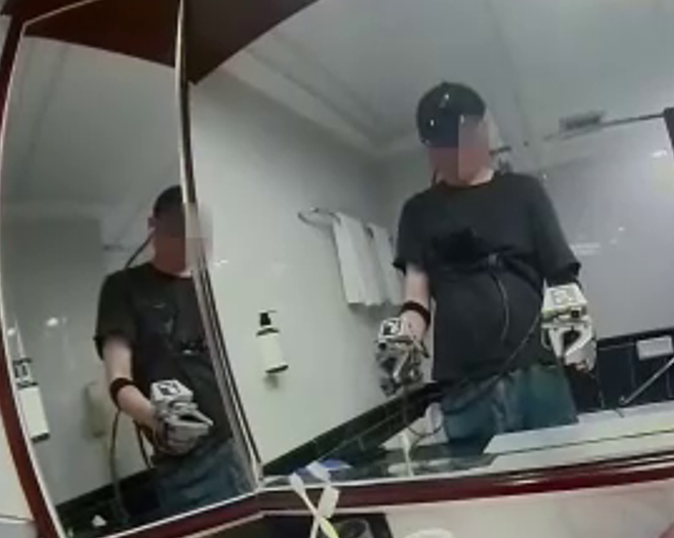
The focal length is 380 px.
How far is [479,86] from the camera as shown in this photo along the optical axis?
166.7 cm

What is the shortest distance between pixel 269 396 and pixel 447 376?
19.67 inches

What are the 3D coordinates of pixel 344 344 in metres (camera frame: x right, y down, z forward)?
(0.021, 0.268, 1.404)

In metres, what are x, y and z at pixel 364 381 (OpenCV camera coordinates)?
(0.092, 0.424, 1.436)

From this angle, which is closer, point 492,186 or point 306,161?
point 492,186

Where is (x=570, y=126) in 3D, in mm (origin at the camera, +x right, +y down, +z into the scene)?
(1232, -912, 1963)

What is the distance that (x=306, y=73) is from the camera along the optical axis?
1.530 m

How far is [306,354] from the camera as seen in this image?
48.46 inches

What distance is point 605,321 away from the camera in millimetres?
1940

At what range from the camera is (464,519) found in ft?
1.171

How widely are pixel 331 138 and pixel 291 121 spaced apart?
266 millimetres

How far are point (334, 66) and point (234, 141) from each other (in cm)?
51.1

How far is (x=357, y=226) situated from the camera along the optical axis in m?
1.638

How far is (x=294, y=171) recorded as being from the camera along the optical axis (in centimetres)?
150.7

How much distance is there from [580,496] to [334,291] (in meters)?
1.220

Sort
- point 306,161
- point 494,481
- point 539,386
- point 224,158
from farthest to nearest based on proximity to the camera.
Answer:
point 306,161
point 224,158
point 539,386
point 494,481

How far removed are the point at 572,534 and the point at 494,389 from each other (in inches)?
26.09

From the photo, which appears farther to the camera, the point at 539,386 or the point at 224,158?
the point at 224,158

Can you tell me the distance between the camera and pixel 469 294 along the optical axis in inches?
39.09

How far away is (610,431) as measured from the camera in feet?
2.104

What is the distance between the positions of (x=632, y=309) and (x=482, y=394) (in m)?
1.654

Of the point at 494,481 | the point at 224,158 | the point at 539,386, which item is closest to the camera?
the point at 494,481

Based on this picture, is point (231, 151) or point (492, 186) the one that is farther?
point (231, 151)
